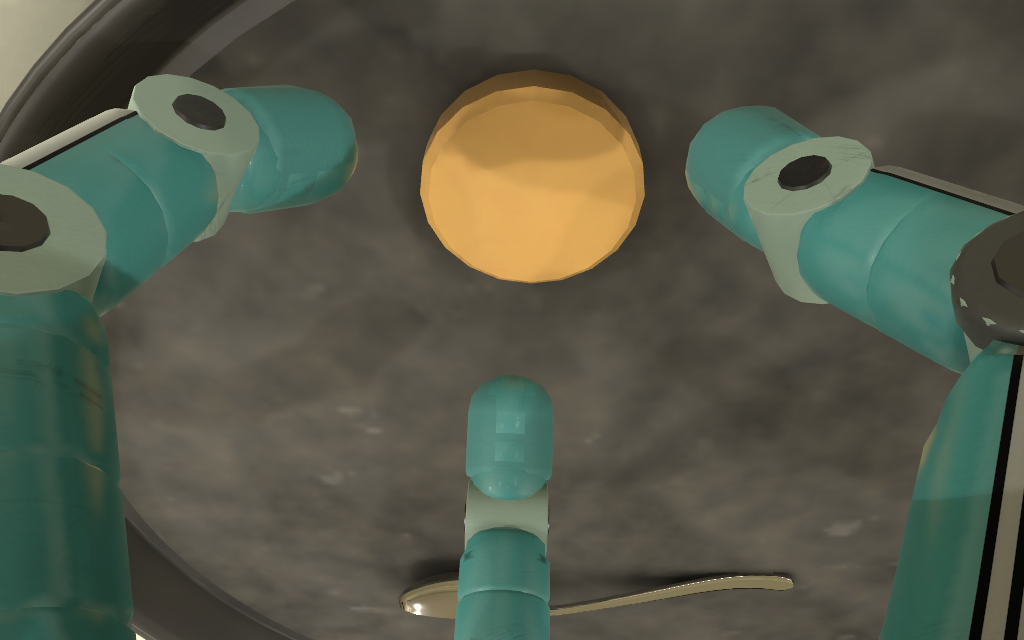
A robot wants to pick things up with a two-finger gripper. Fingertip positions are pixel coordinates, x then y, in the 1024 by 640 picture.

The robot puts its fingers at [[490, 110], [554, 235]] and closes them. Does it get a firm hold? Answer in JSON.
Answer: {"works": false, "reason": "too_narrow"}

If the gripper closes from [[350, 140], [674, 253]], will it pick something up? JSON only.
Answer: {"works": true}

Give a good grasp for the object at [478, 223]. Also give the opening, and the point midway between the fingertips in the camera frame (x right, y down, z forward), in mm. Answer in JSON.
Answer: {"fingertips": [[373, 171], [689, 174]], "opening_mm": 68, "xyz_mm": [4, -32, 162]}

